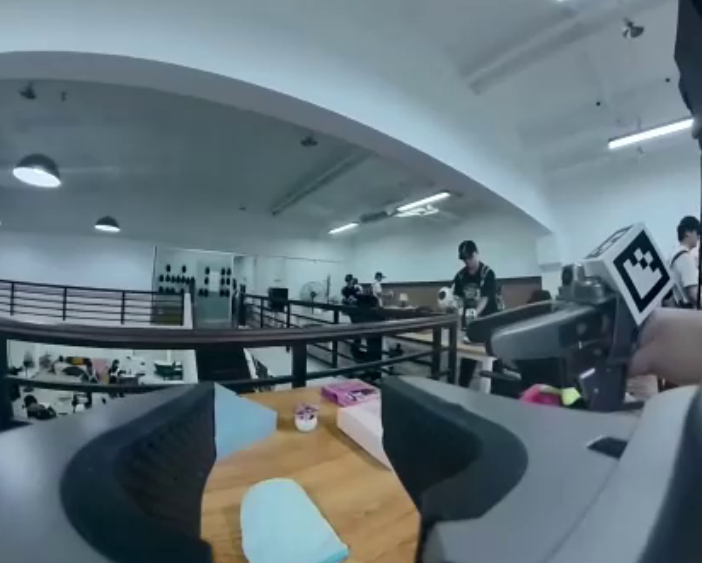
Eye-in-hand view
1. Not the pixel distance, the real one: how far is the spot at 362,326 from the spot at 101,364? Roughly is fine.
722 centimeters.
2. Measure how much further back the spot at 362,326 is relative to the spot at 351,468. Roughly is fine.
84 centimeters.
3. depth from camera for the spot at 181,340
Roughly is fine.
83 centimeters.
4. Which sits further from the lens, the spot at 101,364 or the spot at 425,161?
The spot at 101,364.
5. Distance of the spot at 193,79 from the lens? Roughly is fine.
83 centimeters.
